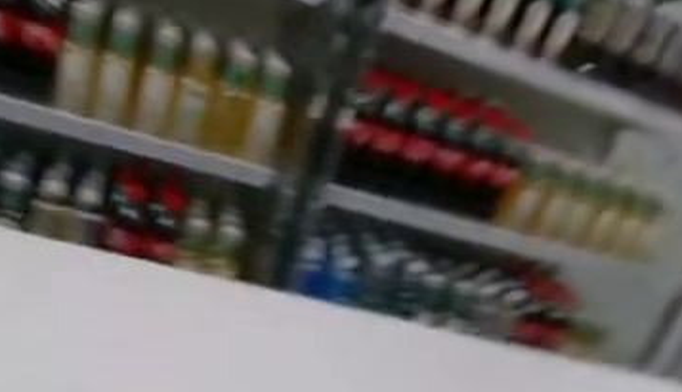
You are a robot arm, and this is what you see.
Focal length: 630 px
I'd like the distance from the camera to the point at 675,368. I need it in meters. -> 1.418 meters
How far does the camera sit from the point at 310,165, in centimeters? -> 118.0 centimeters
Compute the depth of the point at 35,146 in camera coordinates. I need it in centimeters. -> 133.8 centimeters
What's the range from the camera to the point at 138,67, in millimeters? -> 1169 millimeters
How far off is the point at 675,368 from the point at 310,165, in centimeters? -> 94.5 centimeters
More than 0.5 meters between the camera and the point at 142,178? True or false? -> true
